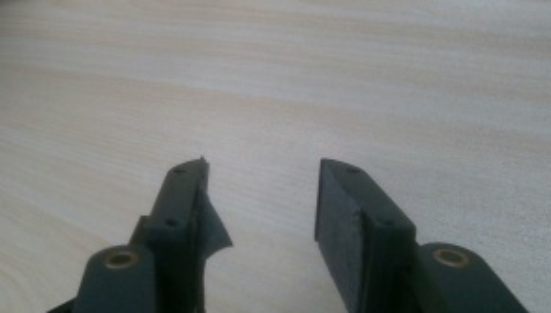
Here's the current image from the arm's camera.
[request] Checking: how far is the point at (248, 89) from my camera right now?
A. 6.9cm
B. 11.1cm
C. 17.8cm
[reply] C.
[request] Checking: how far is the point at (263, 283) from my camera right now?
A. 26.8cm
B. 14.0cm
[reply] B.
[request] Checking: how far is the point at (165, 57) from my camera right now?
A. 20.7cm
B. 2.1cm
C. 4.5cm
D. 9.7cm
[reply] A.
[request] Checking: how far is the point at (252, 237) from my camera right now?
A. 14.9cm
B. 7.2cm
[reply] A.
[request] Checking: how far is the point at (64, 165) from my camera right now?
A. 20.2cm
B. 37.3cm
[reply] A.
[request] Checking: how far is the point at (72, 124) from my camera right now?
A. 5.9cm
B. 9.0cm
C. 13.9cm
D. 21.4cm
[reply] D.
